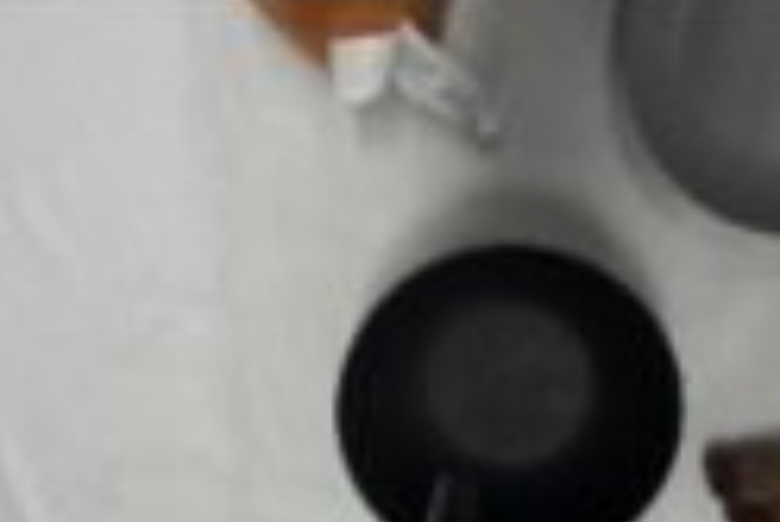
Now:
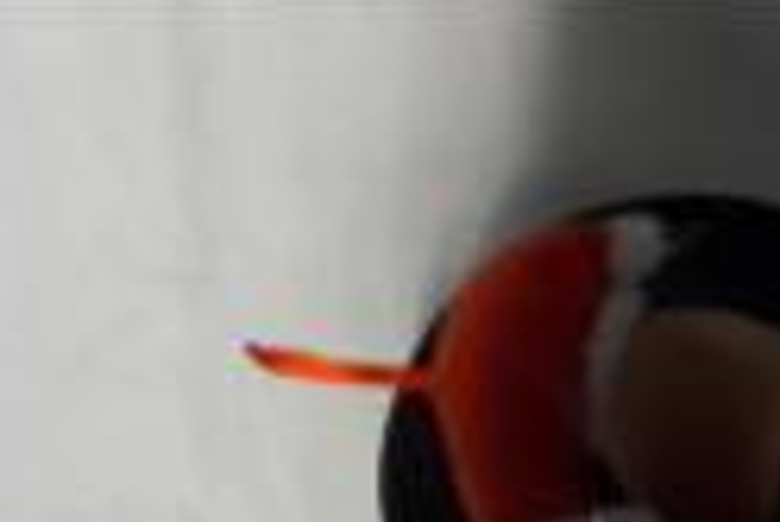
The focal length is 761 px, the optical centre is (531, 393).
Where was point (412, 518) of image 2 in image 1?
[355, 439]
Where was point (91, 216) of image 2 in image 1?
[141, 256]
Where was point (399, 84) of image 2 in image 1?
[342, 174]
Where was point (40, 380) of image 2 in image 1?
[102, 364]
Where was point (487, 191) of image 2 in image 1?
[399, 239]
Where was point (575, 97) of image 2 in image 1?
[451, 182]
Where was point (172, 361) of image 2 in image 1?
[194, 350]
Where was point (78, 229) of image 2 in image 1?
[132, 264]
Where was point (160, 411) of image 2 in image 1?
[184, 384]
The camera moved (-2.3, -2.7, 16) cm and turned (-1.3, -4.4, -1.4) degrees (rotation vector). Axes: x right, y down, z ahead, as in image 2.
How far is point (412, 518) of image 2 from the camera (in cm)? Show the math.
Same point in image 1: (355, 439)
Lens distortion: small
Corrected for the turn = (355, 439) rotated by (1.3, 4.4, 1.4) degrees = (415, 418)
Parallax in y = 418 − 518 = -100 px
Pixels from centre = 418 − 393 = 25 px
Depth = (focal length × move down − pixels from centre × move ahead) ÷ parallax = (761 × (-2.7) − 25 × 16) ÷ (-100) = (-2054.7 − 400) ÷ (-100) = -2454.7 ÷ (-100) = 24.5 cm
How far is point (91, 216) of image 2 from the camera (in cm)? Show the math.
Same point in image 1: (141, 256)
Lens distortion: small
Corrected for the turn = (141, 256) rotated by (1.3, 4.4, 1.4) degrees = (214, 235)
Parallax in x = 214 − 91 = 123 px
Pixels from centre = 214 − 531 = -317 px
Depth = (focal length × move right − pixels from centre × move ahead) ÷ parallax = (761 × (-2.3) − (-317) × 16) ÷ 123 = (-1750.3 − (-5072)) ÷ 123 = 3321.7 ÷ 123 = 27.0 cm
